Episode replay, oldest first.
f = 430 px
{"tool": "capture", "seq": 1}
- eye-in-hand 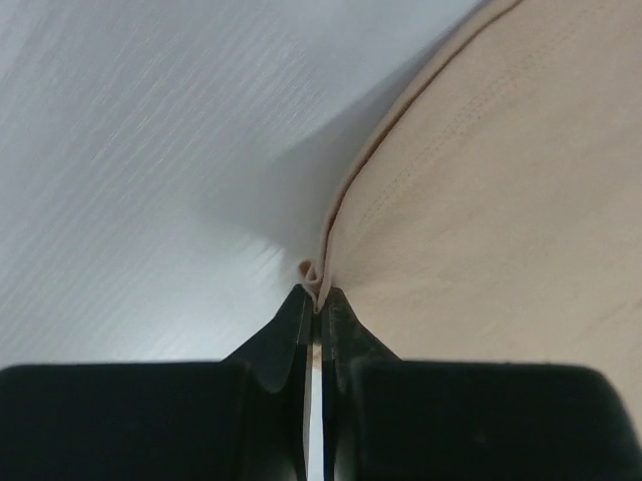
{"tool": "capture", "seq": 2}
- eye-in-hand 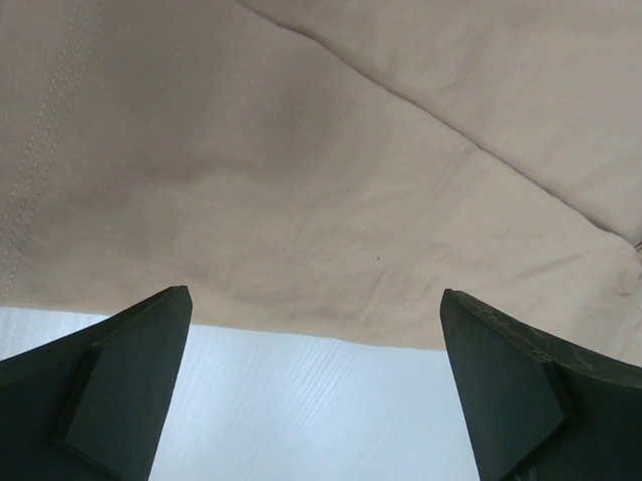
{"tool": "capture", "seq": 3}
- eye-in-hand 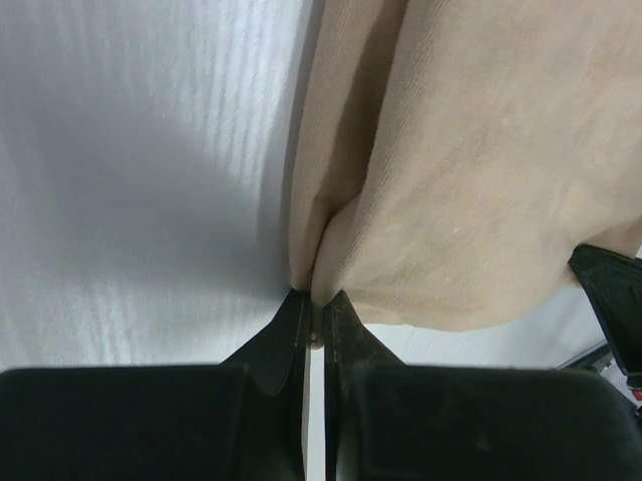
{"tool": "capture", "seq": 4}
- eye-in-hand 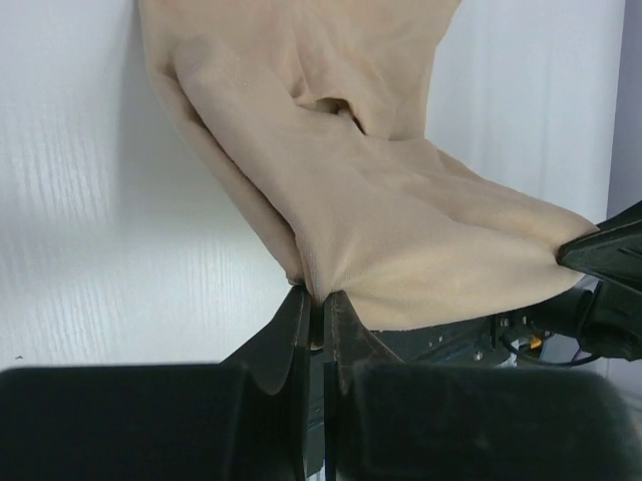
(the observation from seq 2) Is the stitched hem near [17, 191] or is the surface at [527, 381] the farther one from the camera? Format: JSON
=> {"result": "stitched hem near [17, 191]"}
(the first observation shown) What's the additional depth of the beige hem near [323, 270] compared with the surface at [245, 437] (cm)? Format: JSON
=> {"result_cm": 11.5}
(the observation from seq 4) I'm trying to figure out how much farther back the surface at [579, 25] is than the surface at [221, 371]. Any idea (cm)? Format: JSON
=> {"result_cm": 52.3}
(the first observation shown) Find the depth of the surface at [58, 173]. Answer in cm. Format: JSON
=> {"result_cm": 13.2}
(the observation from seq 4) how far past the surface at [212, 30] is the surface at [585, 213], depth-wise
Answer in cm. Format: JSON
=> {"result_cm": 39.6}
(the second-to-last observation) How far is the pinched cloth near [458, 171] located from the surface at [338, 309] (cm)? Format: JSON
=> {"result_cm": 5.9}
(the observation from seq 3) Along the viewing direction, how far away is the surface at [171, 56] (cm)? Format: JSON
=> {"result_cm": 8.5}
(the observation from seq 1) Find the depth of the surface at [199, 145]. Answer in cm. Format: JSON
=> {"result_cm": 13.7}
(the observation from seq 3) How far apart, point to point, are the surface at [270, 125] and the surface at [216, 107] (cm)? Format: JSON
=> {"result_cm": 1.5}
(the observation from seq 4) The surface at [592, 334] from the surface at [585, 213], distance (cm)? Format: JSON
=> {"result_cm": 24.7}
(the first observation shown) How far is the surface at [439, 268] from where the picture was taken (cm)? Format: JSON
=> {"result_cm": 17.2}
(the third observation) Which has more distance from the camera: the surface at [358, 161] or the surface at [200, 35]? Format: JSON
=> {"result": "surface at [358, 161]"}
